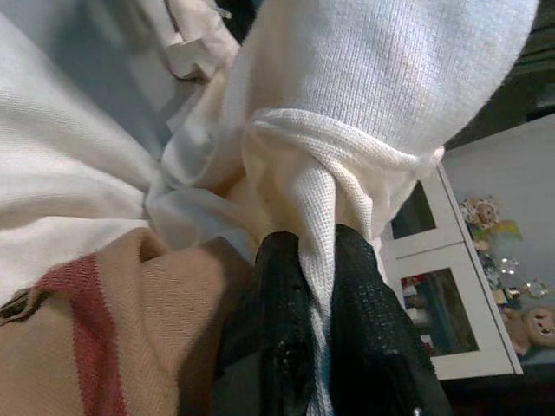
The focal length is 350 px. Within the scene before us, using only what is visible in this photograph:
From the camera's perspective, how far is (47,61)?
15.8cm

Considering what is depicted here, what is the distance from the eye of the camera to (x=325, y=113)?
8.0cm

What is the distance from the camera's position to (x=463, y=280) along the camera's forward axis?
105.9 centimetres

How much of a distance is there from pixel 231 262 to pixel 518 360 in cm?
116.3

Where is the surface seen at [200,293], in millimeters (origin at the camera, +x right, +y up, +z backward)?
(-19, -22, -86)

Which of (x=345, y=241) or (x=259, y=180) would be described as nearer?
(x=345, y=241)

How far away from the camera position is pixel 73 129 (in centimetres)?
14.8

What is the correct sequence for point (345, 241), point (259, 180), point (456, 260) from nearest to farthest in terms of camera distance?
point (345, 241), point (259, 180), point (456, 260)

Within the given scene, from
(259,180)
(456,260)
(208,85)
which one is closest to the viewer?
(259,180)

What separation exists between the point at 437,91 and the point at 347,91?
2.2 centimetres

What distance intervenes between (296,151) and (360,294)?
0.115ft

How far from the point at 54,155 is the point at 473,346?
116.6 centimetres

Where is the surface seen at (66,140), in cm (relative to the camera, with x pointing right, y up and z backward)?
(-8.8, 2.7, -14.6)

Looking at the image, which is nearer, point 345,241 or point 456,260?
point 345,241

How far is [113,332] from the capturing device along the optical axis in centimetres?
7.2

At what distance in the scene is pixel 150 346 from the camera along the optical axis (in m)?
0.073

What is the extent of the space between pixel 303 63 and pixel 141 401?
80 millimetres

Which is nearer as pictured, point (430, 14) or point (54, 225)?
point (430, 14)

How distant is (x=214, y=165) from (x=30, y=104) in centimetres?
7.3

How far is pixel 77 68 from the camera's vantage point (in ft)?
0.571

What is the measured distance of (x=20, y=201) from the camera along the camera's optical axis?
11.5cm

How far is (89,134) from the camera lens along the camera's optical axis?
155mm

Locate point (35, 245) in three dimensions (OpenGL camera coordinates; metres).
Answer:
(-0.081, -0.014, -0.117)
